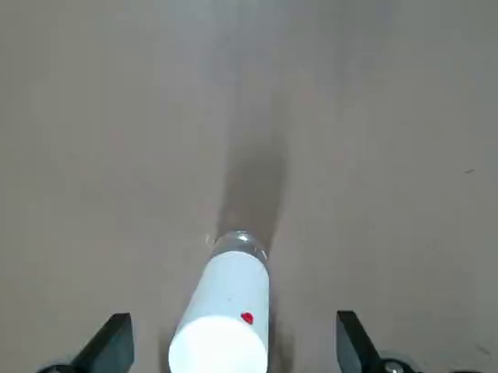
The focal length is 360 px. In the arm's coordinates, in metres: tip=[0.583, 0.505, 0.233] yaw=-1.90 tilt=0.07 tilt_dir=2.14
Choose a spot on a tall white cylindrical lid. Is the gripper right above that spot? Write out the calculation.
Tall white cylindrical lid: at (217, 354)
Where the gripper would land: (259, 205)
Offset right in the picture: about -0.017 m
Offset up in the picture: about -0.050 m
Picture right, in the arm's axes = (cos(yaw), sin(yaw)) = (cos(-1.90), sin(-1.90)) = (-0.323, -0.946)
Picture up, in the arm's axes = (-sin(yaw), cos(yaw)) = (0.946, -0.323)
Move = offset right * picture right + offset up * picture up = -0.017 * (-0.323, -0.946) + (-0.050) * (0.946, -0.323) = (-0.042, 0.032) m
New position = tip + move = (0.583, 0.505) + (-0.042, 0.032) = (0.541, 0.537) m
Distance to move = sqrt((-0.042)^2 + 0.032^2) = 0.053 m
Lined up (within 0.02 m)? 0.053 >= 0.02, so no
